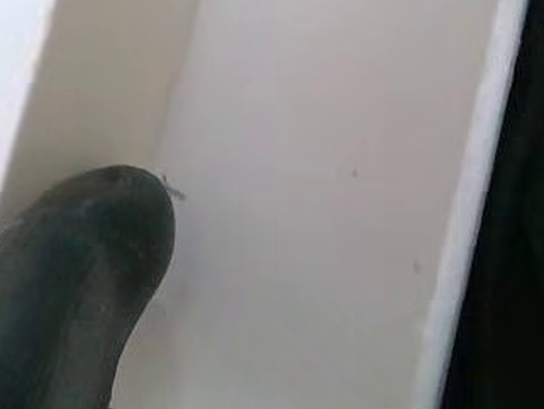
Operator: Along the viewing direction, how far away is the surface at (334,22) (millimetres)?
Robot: 118 millimetres.
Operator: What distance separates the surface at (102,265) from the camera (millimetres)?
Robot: 78 millimetres.
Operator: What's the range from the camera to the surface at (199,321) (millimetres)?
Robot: 114 millimetres.
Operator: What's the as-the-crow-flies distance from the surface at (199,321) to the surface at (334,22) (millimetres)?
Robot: 56 millimetres.
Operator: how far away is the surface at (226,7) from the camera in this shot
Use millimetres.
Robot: 126 millimetres.
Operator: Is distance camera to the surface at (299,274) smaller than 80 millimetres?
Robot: No.
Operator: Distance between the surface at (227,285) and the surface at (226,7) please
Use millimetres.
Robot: 51 millimetres.
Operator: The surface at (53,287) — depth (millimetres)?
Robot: 69 millimetres.
